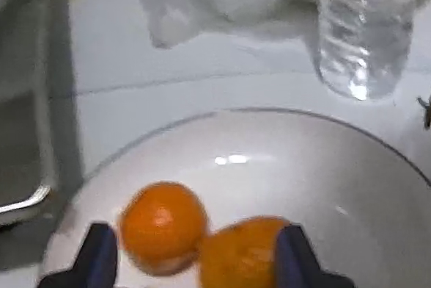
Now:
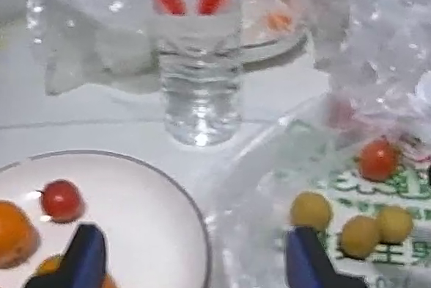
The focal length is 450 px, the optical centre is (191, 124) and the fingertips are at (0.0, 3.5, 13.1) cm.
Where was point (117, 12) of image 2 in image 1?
out of view
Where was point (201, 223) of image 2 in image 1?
out of view
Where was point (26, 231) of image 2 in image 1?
[202, 221]
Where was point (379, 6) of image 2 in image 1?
out of view
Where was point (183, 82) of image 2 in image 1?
[355, 20]
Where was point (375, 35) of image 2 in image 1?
out of view
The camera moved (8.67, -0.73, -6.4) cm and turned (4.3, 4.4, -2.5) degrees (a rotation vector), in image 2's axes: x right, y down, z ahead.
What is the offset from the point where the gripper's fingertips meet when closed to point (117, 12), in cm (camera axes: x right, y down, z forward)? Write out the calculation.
In image 1: out of view, so can't triangulate
Estimated depth ≈ 34.9 cm
Right of the camera ≈ -5.9 cm
Down from the camera ≈ -9.0 cm
Offset = (right, down, depth) - fingertips = (-5.9, -9.0, 34.9) - (0.0, 3.5, 13.1) = (-5.9, -12.5, 21.8) cm
Between the fingers? no
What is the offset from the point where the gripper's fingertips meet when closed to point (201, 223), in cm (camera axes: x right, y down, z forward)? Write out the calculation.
In image 1: out of view, so can't triangulate
Estimated depth ≈ 24.6 cm
Right of the camera = (x - centre x) · depth / focal length = (201 - 191) · 24.6 / 450 = 0.5 cm
Down from the camera = (y - centre y) · depth / focal length = (223 - 124) · 24.6 / 450 = 5.4 cm
Offset = (right, down, depth) - fingertips = (0.5, 5.4, 24.6) - (0.0, 3.5, 13.1) = (0.5, 1.9, 11.5) cm
Between the fingers? no
